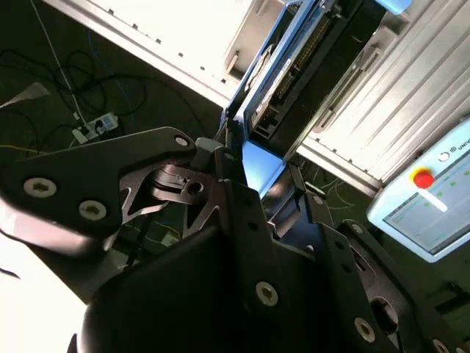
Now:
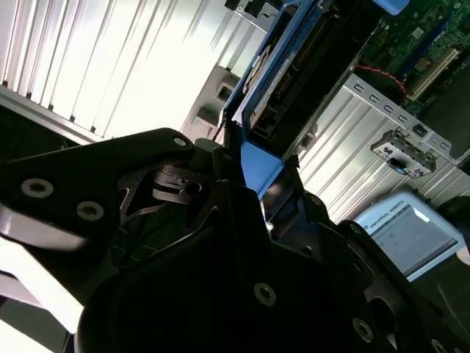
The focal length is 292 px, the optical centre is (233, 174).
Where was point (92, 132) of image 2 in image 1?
[136, 29]
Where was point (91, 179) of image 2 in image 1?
on the gripper
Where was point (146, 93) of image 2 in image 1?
out of view
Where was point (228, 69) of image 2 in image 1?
out of view
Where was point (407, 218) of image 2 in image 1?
out of view
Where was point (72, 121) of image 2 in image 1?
[112, 14]
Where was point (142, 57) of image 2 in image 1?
out of view
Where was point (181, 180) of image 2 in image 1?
moved
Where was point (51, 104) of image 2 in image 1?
out of view
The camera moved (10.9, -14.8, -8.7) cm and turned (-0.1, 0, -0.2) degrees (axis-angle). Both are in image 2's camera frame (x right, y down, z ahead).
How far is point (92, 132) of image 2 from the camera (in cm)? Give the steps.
In image 1: (136, 29)
Lens distortion: small
With the camera's turn undone = (136, 29) rotated by (0.1, 0, 0.2) degrees = (136, 28)
Disparity in y = 28 − 132 = -104 px
Pixels from centre = 28 − 174 = -146 px
Depth = (focal length × move down − pixels from centre × move ahead) ÷ disparity = (292 × (-14.8) − (-146) × (-8.7)) ÷ (-104) = (-4321.6 − 1270.2) ÷ (-104) = -5591.8 ÷ (-104) = 53.8 cm
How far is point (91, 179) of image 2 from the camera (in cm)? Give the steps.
In image 1: it moves with the camera, so can't triangulate
Estimated depth ≈ 7.5 cm
